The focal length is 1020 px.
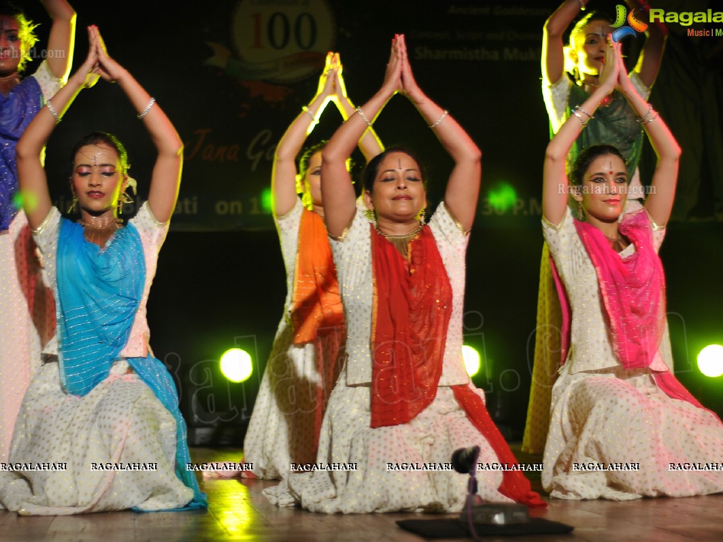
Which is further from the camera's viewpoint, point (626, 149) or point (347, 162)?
point (626, 149)

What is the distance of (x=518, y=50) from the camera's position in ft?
21.2

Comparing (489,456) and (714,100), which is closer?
(489,456)

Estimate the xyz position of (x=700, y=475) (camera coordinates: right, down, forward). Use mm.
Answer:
(1386, 836, 4178)

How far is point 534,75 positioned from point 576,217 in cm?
189

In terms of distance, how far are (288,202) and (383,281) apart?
1.11 metres

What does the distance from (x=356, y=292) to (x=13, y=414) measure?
1.86 metres

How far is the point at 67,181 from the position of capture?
615 cm

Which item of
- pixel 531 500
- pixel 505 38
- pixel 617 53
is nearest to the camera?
pixel 531 500

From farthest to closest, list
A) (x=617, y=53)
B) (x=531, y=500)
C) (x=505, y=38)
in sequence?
1. (x=505, y=38)
2. (x=617, y=53)
3. (x=531, y=500)

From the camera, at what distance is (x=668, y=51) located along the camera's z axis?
6.53 metres

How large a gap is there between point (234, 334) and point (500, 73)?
7.77 ft

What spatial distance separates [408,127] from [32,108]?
2.44 meters

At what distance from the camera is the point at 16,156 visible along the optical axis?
4.10 m

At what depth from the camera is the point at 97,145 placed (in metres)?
4.25

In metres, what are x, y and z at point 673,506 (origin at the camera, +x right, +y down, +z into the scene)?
(1.16, 0.88, 3.82)

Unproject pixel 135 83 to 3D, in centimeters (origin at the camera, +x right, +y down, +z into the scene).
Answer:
(-92, -77, 418)

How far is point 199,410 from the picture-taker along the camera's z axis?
6524mm

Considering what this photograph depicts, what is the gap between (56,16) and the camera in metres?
4.81

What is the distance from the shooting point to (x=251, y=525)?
3478mm

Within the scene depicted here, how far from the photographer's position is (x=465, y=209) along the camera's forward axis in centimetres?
415

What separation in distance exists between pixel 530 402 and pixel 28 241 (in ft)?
8.88

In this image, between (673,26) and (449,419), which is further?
(673,26)
